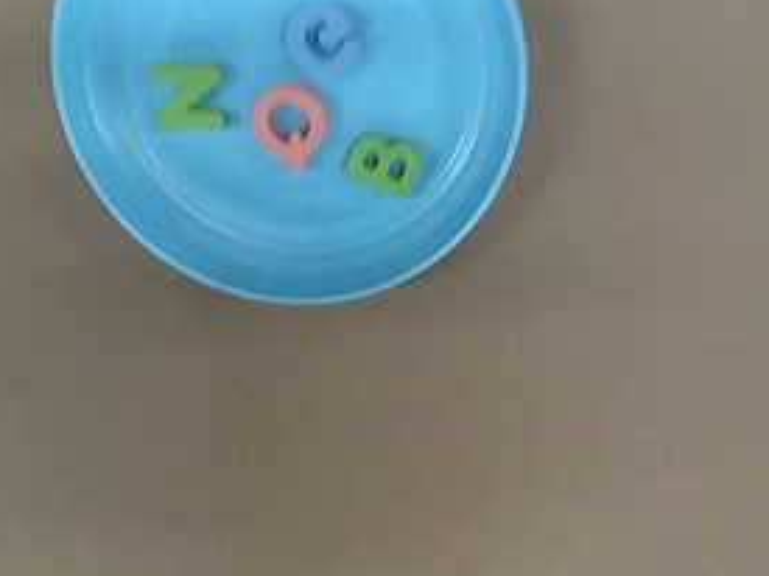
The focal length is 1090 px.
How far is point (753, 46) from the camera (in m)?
0.464
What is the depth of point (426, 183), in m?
0.480
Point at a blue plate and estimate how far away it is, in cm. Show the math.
Pixel: (289, 43)
Edges: (54, 64), (527, 64)
Apparent size = 527 - 54 = 473 px
Real size ≈ 19.6 cm
Depth = focal length × real size / apparent size = 1090 × 19.6 / 473 = 45.2 cm
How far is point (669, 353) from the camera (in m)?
0.516
